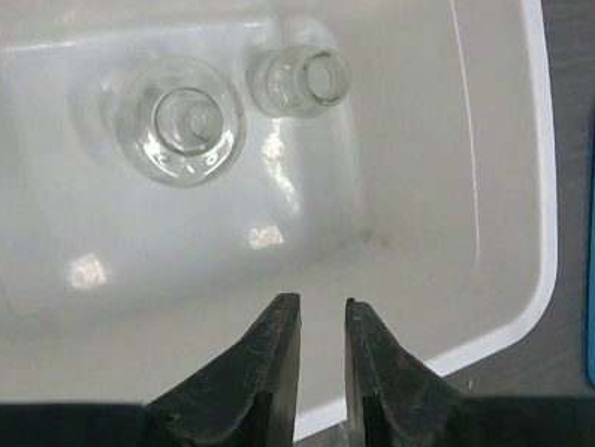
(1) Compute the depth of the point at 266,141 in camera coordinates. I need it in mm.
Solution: 431 millimetres
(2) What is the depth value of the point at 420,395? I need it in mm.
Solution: 83 millimetres
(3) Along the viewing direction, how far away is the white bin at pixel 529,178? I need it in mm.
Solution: 325 millimetres
